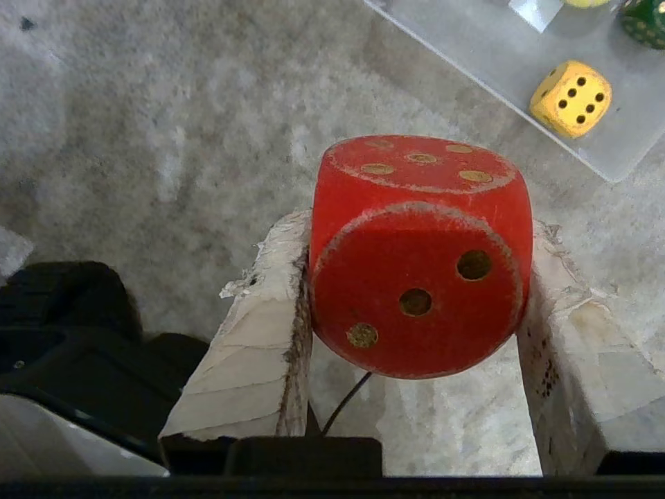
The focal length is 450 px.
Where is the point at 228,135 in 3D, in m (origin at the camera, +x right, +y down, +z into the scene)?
(-0.101, -0.112, 0.449)

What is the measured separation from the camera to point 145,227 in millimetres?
491

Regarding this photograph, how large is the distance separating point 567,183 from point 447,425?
315mm

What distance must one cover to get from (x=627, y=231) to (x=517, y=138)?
15.5 centimetres

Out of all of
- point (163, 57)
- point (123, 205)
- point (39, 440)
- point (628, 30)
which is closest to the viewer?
point (39, 440)

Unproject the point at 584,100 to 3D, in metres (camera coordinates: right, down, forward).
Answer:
(0.208, -0.123, 0.350)

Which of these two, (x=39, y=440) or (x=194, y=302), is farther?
(x=194, y=302)

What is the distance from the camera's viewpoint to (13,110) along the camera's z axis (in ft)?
1.531

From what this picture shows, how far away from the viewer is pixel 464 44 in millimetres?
394

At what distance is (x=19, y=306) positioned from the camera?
0.405 m

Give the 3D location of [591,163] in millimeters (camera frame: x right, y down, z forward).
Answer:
(230, -77, 378)

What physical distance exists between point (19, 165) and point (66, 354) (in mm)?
284

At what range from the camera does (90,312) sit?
449 mm

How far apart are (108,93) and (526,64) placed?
398 mm

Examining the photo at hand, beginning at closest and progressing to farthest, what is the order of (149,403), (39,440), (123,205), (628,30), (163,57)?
1. (39,440)
2. (149,403)
3. (628,30)
4. (163,57)
5. (123,205)

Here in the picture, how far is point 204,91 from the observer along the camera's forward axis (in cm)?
43.8

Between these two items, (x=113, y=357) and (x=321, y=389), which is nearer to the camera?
(x=113, y=357)

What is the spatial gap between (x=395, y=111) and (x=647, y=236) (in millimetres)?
290

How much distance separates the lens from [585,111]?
35.3cm

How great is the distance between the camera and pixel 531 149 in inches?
16.41

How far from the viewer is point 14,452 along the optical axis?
27.9cm

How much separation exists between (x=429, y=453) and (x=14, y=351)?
0.446 meters

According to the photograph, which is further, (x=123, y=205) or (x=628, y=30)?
(x=123, y=205)
